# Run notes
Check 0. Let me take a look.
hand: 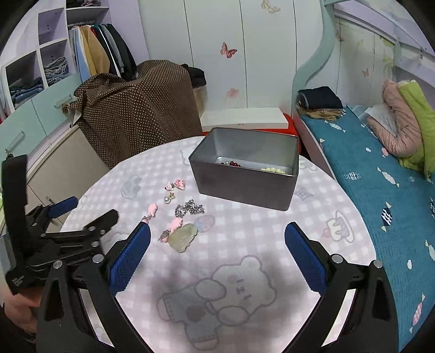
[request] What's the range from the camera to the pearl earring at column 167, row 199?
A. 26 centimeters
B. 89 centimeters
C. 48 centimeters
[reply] A. 26 centimeters
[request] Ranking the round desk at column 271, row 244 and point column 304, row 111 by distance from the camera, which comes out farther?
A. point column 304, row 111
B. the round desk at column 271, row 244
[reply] A. point column 304, row 111
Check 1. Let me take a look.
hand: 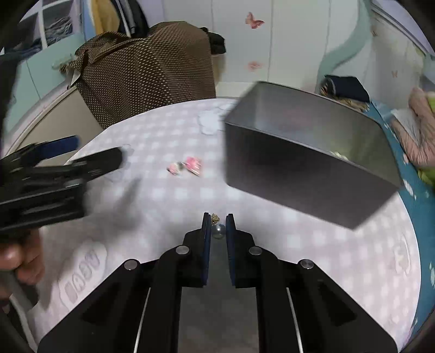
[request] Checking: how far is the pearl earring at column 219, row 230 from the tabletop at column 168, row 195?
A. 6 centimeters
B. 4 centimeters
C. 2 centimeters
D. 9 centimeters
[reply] A. 6 centimeters
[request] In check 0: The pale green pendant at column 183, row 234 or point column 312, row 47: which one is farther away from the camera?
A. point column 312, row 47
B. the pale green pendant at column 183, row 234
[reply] A. point column 312, row 47
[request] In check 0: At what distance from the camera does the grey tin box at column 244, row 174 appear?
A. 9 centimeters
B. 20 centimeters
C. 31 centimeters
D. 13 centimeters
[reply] B. 20 centimeters
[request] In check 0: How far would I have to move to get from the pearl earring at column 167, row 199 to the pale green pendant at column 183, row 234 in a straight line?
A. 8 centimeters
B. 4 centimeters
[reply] A. 8 centimeters
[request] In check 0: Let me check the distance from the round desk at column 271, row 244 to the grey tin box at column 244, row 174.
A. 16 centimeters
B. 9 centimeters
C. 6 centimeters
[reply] B. 9 centimeters
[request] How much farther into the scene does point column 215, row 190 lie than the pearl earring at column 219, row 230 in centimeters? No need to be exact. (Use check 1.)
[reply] 3 centimeters
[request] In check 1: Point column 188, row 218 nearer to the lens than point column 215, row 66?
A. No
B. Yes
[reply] B. Yes
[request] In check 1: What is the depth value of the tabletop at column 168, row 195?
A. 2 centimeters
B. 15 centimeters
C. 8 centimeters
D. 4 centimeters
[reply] B. 15 centimeters
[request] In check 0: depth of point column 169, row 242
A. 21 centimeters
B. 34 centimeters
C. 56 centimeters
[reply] A. 21 centimeters
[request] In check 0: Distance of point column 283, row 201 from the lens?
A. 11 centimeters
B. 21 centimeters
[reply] B. 21 centimeters
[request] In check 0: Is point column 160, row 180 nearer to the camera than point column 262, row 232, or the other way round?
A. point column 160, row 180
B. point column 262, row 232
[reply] B. point column 262, row 232
